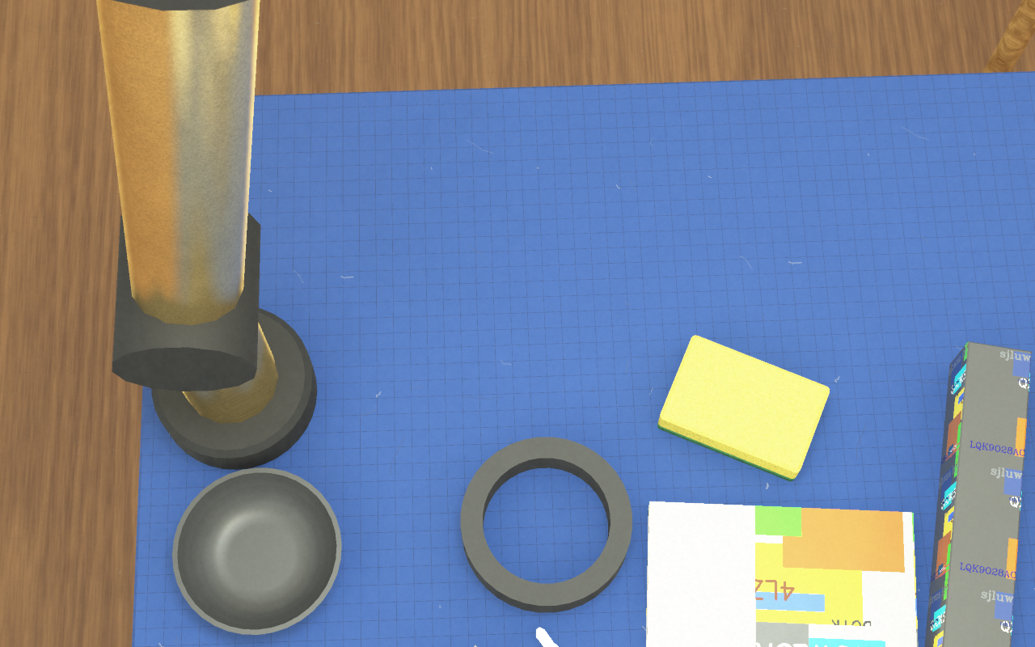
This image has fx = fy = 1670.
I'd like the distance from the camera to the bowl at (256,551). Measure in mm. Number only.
1002

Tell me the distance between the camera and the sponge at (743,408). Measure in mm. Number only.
1011

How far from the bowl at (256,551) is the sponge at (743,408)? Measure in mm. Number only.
306

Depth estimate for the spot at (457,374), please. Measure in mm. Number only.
1044

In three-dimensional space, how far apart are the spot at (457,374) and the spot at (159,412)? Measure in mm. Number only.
184

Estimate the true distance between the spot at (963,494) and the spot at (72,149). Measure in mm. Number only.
1422

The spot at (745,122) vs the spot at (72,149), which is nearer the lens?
spot at (745,122)

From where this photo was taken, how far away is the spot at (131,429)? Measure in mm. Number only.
1969

